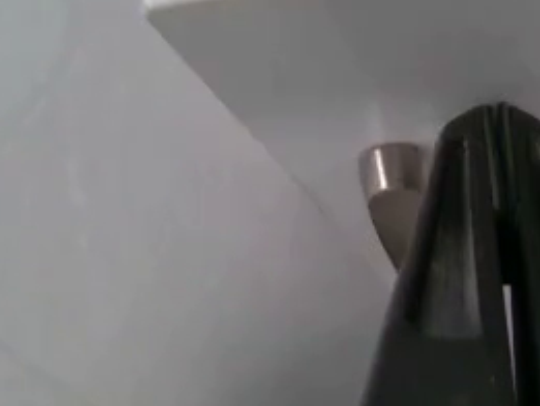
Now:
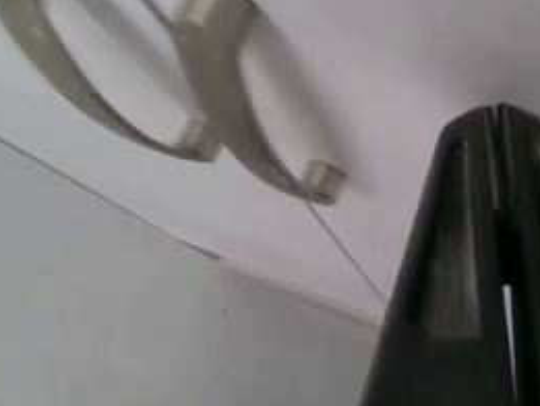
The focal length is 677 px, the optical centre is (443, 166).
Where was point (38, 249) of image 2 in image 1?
[165, 111]
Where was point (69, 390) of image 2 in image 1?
[177, 234]
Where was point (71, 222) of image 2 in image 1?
[195, 92]
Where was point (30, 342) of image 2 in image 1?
[149, 189]
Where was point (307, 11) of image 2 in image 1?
out of view
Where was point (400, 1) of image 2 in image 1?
out of view
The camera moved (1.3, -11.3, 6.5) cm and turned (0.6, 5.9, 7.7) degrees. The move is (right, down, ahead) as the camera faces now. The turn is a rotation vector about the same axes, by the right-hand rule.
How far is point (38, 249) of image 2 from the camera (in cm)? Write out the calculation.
Match in image 1: (165, 111)
Lens distortion: small
With the camera's turn undone = (165, 111) rotated by (-0.6, -5.9, -7.7) degrees = (75, 160)
Shift in y = 160 - 249 = -89 px
Pixels from centre = 160 - 166 = -6 px
Depth = (focal length · move down - pixels from centre · move ahead) / shift = (677 · (-11.3) - (-6) · 6.5) / (-89) = (-7650.1 - (-39)) / (-89) = -7611.1 / (-89) = 85.5 cm
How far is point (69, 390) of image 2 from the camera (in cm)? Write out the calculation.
Match in image 1: (177, 234)
Lens distortion: small
With the camera's turn undone = (177, 234) rotated by (-0.6, -5.9, -7.7) degrees = (105, 286)
Shift in y = 286 - 390 = -104 px
Pixels from centre = 286 - 166 = 120 px
Depth = (focal length · move down - pixels from centre · move ahead) / shift = (677 · (-11.3) - 120 · 6.5) / (-104) = (-7650.1 - 780) / (-104) = -8430.1 / (-104) = 81.1 cm
